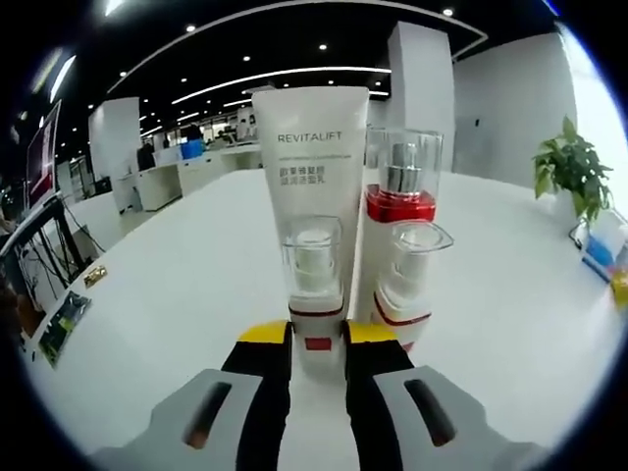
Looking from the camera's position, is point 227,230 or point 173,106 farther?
point 173,106

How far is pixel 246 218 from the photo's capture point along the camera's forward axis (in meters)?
0.410

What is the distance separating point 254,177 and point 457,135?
10.715 ft

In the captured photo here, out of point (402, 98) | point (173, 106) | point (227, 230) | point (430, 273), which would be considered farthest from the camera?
point (173, 106)

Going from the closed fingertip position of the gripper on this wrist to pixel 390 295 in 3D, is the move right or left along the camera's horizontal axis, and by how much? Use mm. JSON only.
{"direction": "right", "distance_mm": 23}

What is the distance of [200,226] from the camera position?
0.389 meters

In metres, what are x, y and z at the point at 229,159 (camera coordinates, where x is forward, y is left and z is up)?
(2.438, 1.134, 0.941)

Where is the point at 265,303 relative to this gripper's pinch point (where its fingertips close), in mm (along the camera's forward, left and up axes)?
(77, 64, -21)

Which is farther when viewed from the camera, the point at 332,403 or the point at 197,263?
the point at 197,263

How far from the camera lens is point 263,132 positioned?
0.303 ft

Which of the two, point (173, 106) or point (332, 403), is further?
point (173, 106)

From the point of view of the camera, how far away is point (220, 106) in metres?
4.533

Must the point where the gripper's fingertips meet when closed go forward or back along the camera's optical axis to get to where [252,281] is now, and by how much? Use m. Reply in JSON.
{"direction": "forward", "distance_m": 0.110}

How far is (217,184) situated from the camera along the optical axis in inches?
27.89

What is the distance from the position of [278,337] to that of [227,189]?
63.6 centimetres

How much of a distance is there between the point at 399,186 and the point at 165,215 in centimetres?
59.8

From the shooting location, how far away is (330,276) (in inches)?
3.68

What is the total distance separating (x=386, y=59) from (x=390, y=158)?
16.586 ft

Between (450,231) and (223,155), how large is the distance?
8.564 ft

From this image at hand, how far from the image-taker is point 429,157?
0.088 meters

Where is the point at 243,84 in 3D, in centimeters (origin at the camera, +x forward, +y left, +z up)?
(419.4, 187.9, 382.9)

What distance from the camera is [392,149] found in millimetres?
93

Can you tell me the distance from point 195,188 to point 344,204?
2.933 m

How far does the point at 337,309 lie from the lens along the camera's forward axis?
0.313 ft

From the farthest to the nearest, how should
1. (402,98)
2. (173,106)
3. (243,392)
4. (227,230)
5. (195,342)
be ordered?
(173,106) > (402,98) > (227,230) > (195,342) > (243,392)

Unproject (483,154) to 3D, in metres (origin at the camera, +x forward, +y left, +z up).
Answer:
(1.989, -2.279, 1.045)

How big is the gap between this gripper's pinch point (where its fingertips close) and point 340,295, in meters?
0.041
